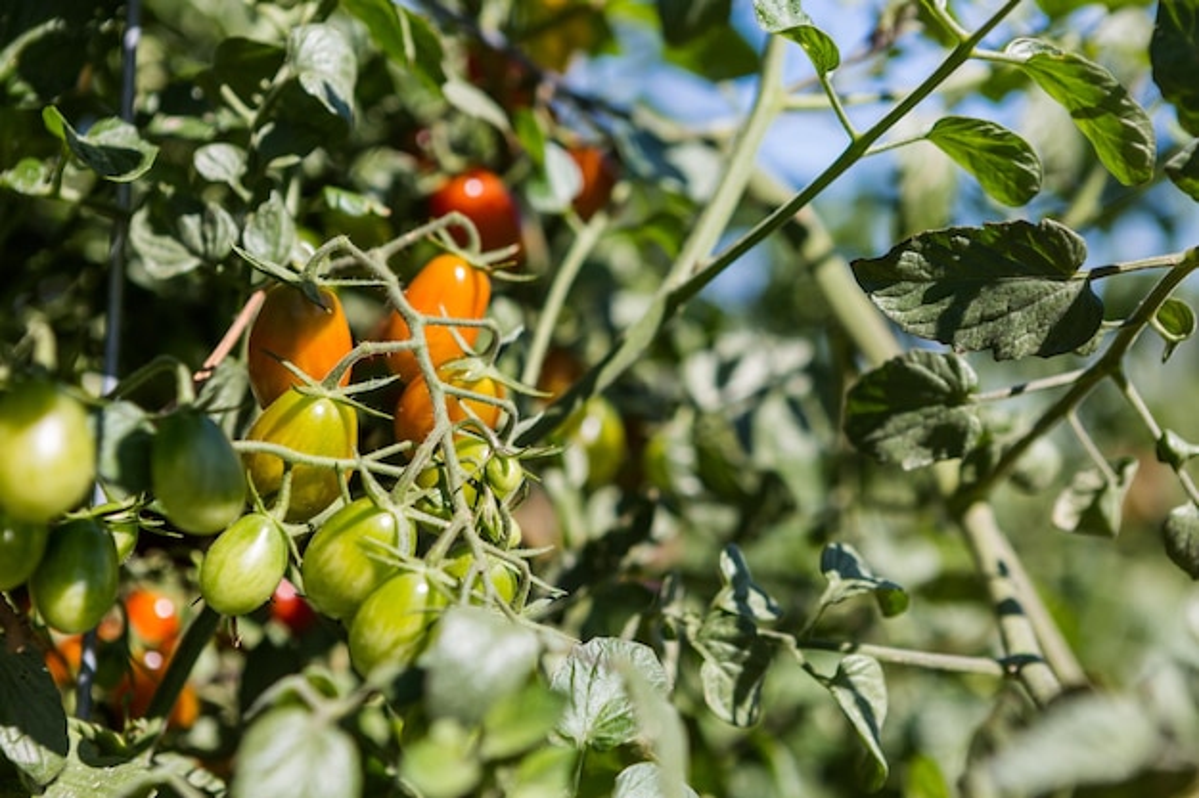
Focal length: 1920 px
Q: Which object lies further away from the lens, the green tomato at pixel [196, 473] or the green leaf at pixel [989, 288]?
A: The green leaf
Q: Estimate how far the cherry tomato at pixel [307, 439] lies from the green leaf at pixel [989, 288] in the physical scene.
A: Roughly 8.1 inches
Q: Could you check which is nearer to the camera, the cherry tomato at pixel [307, 439] or the spot at pixel [274, 663]?
A: The cherry tomato at pixel [307, 439]
Q: camera to the red tomato at pixel [441, 301] distance pls
A: Roughly 24.0 inches
Q: Can you tell how far the spot at pixel [904, 393] is from the camera?
A: Roughly 24.8 inches
Q: What's the length of the vector from the spot at pixel [374, 619] to the spot at pixel [904, 393]?
A: Roughly 9.1 inches
